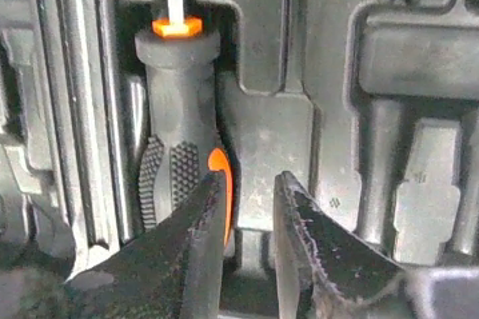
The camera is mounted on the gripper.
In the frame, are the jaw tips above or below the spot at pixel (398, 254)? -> The jaw tips appear above the spot at pixel (398, 254) in the frame.
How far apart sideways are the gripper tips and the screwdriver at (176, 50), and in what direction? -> The side offset from the fingertips to the screwdriver at (176, 50) works out to 2.1 cm left.
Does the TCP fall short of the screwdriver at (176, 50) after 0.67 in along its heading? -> Yes.
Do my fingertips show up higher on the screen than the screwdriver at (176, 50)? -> No.
